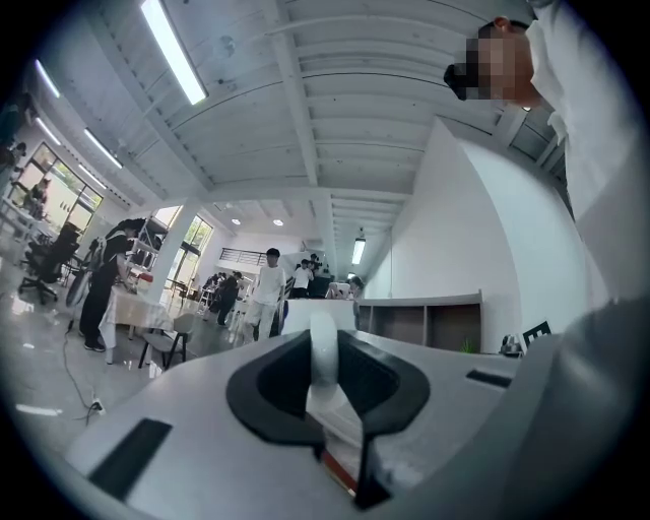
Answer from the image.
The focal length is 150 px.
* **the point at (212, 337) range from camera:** 237 centimeters
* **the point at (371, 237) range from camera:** 318 centimeters
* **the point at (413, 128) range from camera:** 114 centimeters
